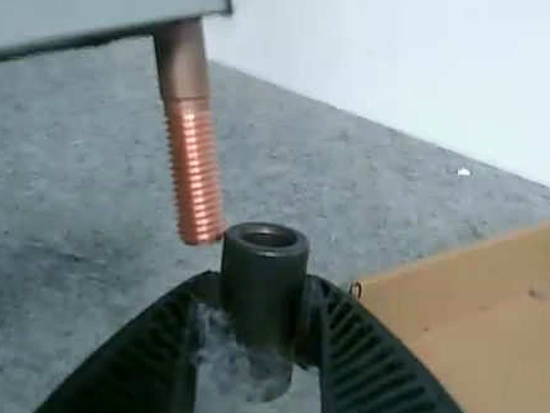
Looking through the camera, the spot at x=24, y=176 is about 39 cm away.
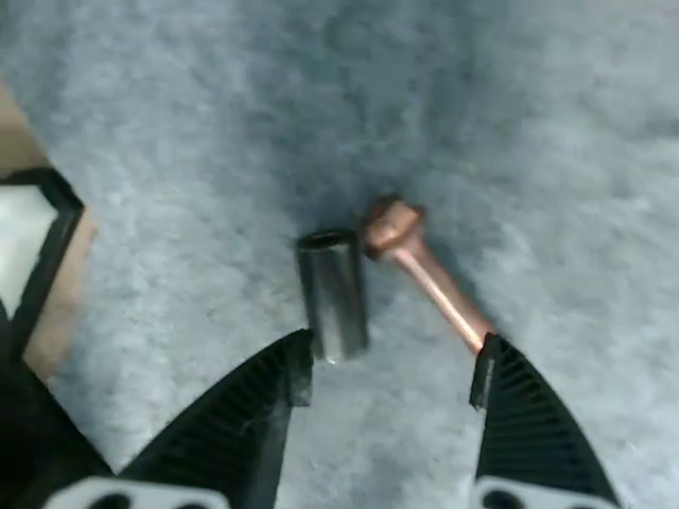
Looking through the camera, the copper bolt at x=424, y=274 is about 13 cm away.
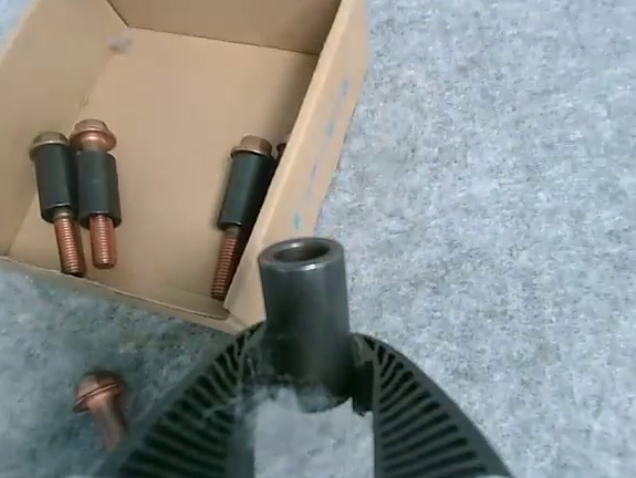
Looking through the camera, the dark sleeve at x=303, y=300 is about 10 cm away.
